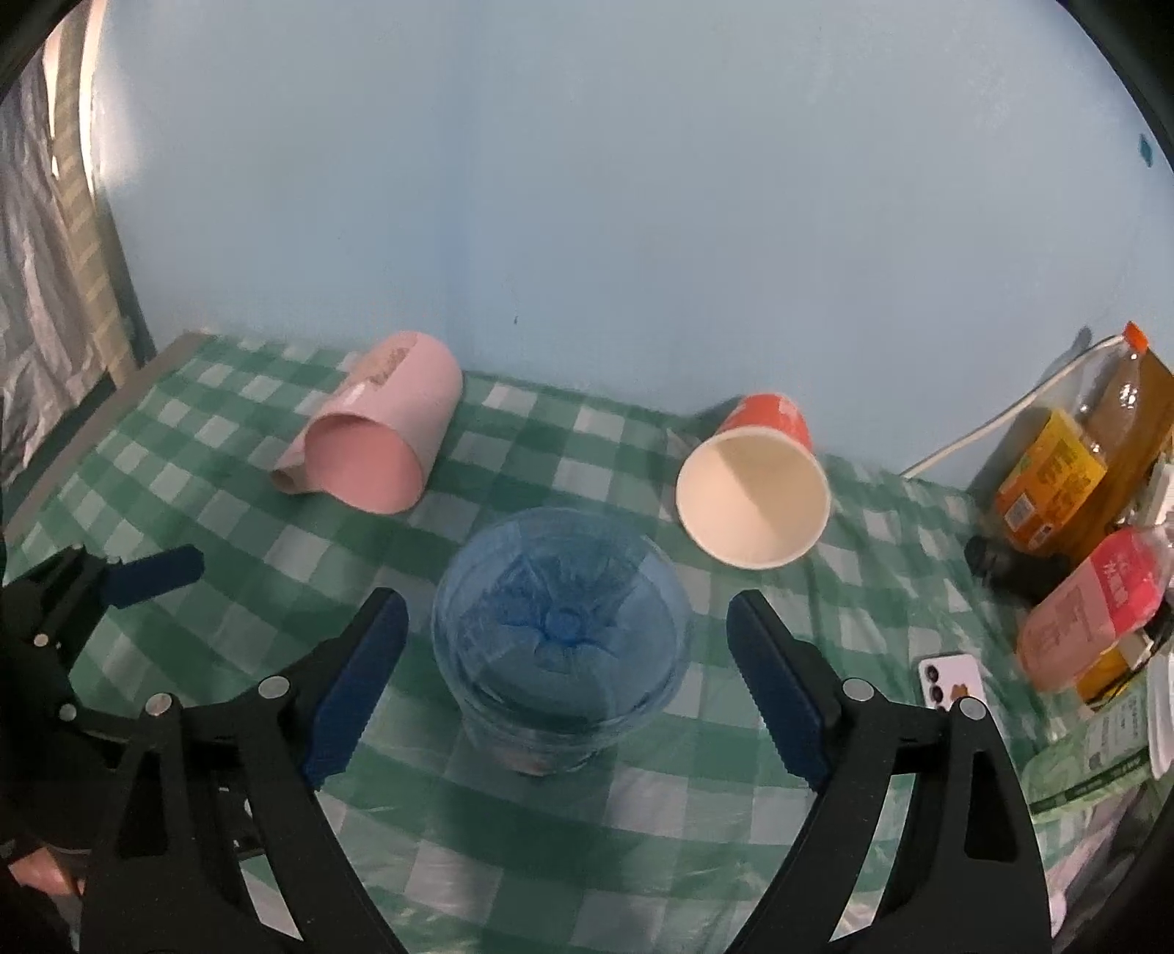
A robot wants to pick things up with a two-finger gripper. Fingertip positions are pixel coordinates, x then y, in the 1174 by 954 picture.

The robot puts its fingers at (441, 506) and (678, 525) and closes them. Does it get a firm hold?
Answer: No

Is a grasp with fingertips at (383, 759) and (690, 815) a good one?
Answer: No

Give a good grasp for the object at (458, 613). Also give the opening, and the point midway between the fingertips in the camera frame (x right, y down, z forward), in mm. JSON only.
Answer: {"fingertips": [[415, 613], [694, 683]], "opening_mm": 90, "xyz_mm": [-5, 54, 129]}

